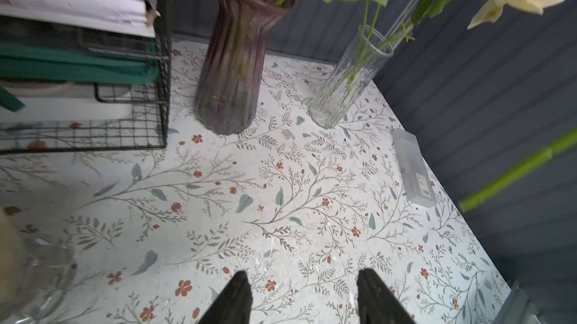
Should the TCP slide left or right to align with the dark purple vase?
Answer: Left.
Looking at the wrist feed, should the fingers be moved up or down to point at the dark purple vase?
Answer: Up.
